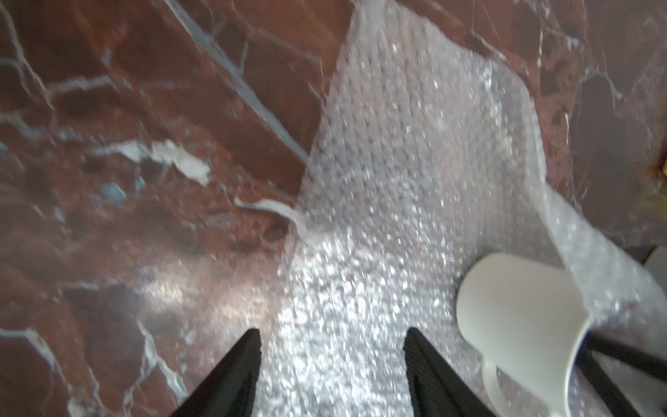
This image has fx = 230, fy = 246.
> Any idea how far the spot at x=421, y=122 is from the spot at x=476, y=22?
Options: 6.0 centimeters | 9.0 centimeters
9.0 centimeters
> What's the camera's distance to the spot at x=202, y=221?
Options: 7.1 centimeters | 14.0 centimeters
14.0 centimeters
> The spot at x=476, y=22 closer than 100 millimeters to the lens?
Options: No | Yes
No
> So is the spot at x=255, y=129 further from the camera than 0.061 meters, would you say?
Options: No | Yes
Yes
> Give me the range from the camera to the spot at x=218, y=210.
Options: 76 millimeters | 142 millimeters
142 millimeters
